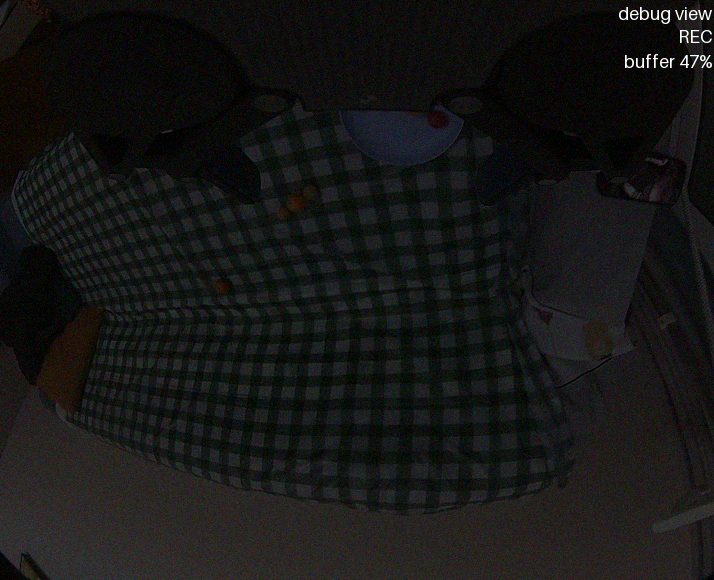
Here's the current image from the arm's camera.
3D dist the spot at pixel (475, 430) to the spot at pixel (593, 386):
26 cm.
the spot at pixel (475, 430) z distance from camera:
58 cm.
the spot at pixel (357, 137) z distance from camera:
51 cm.
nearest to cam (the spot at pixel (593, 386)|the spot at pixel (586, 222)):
The spot at pixel (586, 222).
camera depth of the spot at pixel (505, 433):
55 cm.
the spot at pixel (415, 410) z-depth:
63 cm.
